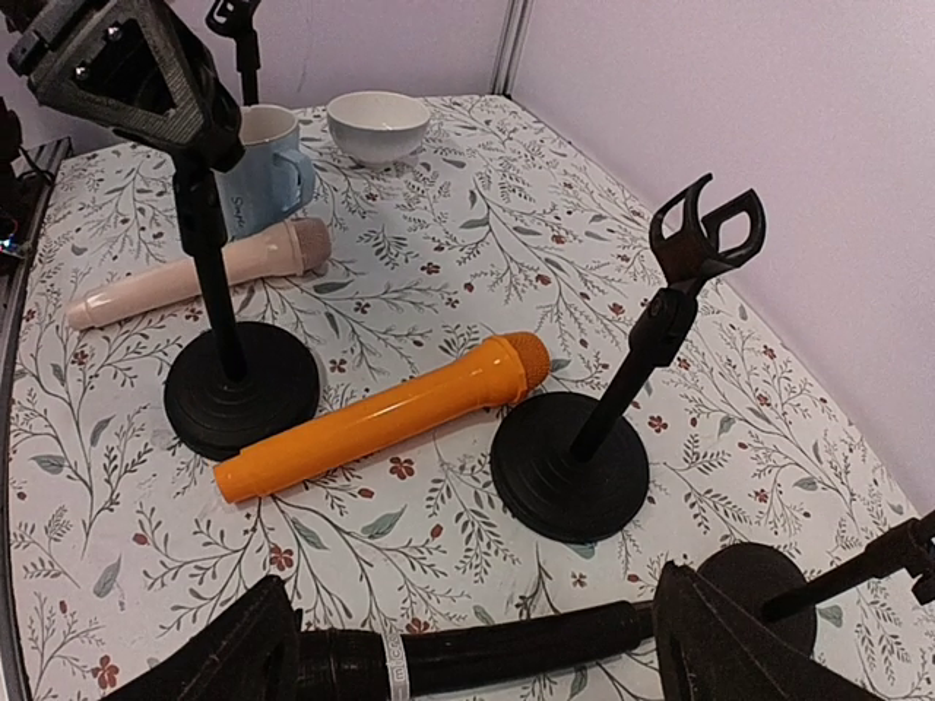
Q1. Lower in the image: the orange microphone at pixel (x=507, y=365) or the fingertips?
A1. The fingertips.

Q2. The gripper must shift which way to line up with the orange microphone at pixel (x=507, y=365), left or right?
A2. Right.

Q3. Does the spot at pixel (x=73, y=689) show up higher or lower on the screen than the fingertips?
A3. Lower.

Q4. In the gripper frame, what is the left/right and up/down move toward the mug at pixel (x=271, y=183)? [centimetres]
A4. Left by 16.3 centimetres / up by 5.0 centimetres.

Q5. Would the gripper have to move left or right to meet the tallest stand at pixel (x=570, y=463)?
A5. Right.

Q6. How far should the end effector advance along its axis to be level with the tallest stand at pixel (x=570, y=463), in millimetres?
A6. 185 millimetres.

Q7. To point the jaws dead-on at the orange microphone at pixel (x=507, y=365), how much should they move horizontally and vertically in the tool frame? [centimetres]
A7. Right by 2.5 centimetres / down by 6.2 centimetres.

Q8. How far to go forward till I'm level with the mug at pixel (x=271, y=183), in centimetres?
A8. 33.3 centimetres.

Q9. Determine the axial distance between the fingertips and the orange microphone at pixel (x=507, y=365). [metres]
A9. 0.226 metres.

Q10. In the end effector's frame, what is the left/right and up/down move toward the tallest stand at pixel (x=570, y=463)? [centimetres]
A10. Right by 6.4 centimetres / down by 11.1 centimetres.

